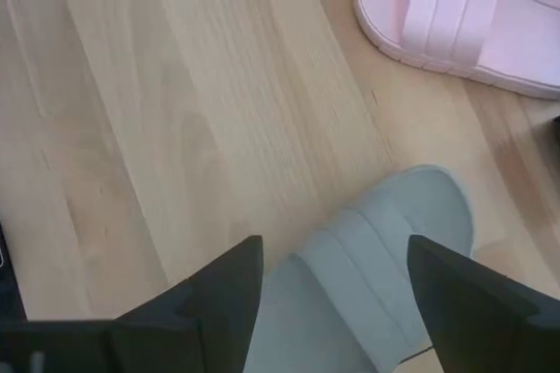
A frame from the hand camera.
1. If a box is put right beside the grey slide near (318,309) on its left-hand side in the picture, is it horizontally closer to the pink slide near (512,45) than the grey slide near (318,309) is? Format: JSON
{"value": "no"}
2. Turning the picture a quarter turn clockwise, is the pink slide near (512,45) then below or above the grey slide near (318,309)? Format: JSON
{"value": "below"}
